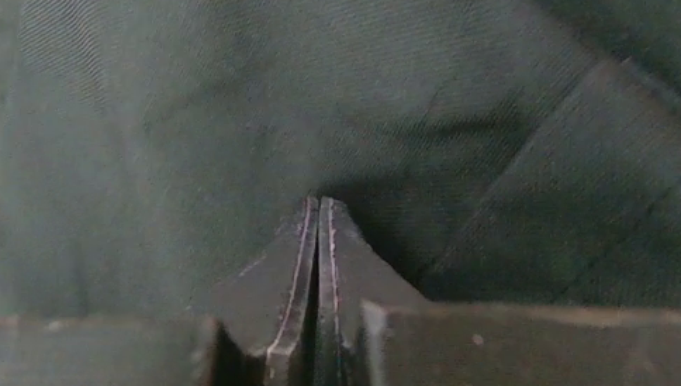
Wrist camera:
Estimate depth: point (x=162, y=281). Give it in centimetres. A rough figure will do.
approx. 18 centimetres

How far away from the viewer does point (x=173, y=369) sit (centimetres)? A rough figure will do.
approx. 3 centimetres

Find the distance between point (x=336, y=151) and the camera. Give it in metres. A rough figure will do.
approx. 0.14 metres

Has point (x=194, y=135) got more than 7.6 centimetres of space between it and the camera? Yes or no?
yes

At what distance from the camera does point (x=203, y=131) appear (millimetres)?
approx. 155 millimetres

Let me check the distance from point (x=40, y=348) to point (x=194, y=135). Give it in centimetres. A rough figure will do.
approx. 13 centimetres

